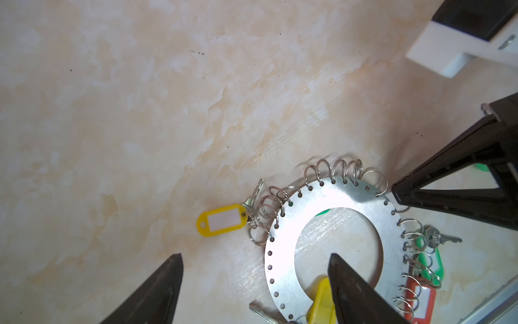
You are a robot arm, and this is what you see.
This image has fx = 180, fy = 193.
Which sideways nudge to the key at column 438, row 239 is the risky one with the yellow tag at column 220, row 220 nearby, left or right from the camera's view? left
Suppose a detector swapped the horizontal pixel positions of the key at column 438, row 239 and the yellow tag at column 220, row 220, with x growing rightward. Would the x-value it gives the key at column 438, row 239 be too small or too large? too small
